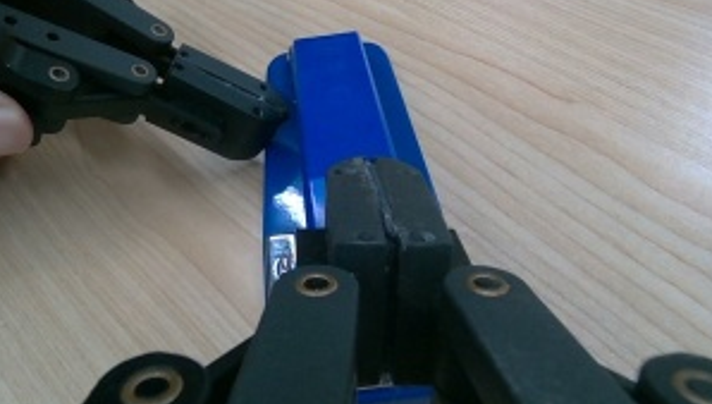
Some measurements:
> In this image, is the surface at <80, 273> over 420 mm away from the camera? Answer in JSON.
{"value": false}
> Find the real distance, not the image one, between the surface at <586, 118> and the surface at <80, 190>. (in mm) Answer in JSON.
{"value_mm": 189}
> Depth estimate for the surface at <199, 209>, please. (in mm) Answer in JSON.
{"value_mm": 179}
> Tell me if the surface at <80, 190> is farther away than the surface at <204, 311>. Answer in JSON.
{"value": true}
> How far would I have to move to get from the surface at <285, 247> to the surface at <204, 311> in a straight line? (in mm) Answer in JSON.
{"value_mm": 33}
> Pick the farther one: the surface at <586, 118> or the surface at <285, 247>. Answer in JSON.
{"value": "surface at <586, 118>"}
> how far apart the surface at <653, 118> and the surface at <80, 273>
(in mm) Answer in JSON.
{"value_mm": 209}
